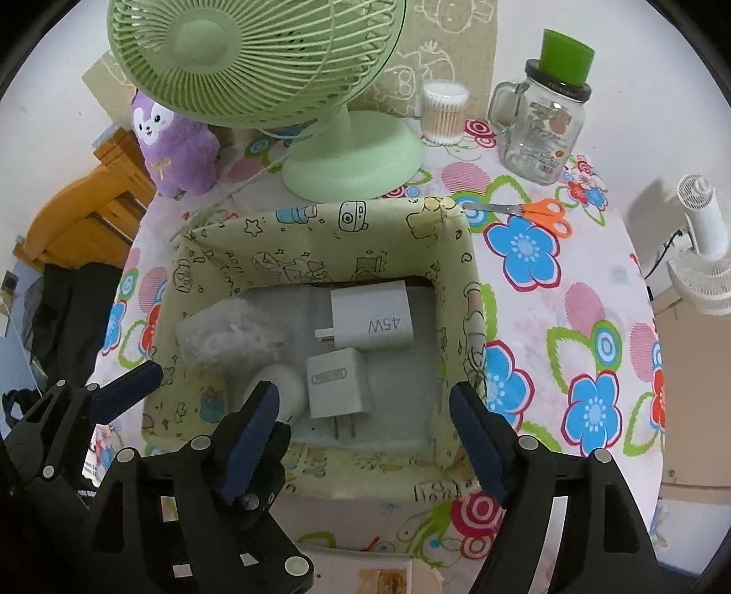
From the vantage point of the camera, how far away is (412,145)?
284 mm

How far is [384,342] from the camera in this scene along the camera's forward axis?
0.641 ft

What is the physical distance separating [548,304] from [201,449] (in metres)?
0.269

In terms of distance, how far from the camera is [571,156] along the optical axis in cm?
27.7

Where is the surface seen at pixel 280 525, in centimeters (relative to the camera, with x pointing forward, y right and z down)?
(18.3, -7.1, 18.3)

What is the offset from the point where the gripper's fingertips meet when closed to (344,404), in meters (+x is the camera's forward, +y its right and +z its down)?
(0.051, -0.014, 0.024)

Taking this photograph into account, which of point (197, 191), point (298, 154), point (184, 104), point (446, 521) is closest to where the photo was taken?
point (184, 104)

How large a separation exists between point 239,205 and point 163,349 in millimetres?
225

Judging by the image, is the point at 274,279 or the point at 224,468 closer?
the point at 224,468

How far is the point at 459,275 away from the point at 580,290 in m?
0.179

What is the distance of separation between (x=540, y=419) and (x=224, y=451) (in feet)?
0.738

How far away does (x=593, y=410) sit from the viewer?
17.7cm

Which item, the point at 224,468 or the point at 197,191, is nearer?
the point at 224,468

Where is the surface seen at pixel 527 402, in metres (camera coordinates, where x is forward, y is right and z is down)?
(0.193, 0.133, 0.073)

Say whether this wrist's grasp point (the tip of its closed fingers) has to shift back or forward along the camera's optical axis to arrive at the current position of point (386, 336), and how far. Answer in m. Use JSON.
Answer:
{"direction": "forward", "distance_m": 0.065}

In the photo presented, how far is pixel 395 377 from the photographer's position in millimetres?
209

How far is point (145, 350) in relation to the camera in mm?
260

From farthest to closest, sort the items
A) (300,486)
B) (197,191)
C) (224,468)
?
(197,191), (300,486), (224,468)

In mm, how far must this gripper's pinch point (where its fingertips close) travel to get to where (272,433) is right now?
48

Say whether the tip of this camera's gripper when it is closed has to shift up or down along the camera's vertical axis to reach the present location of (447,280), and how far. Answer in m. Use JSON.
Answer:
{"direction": "up", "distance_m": 0.056}

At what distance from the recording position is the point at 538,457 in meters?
0.062

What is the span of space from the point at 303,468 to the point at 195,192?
38.9cm

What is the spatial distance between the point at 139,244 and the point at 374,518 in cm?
46.9

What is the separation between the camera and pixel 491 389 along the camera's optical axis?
7.94 inches

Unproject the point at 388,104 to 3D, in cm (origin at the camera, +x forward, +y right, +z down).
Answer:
(31.8, 3.6, -29.5)

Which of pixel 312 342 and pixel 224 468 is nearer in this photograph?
pixel 224 468

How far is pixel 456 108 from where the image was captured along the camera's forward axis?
0.805 feet
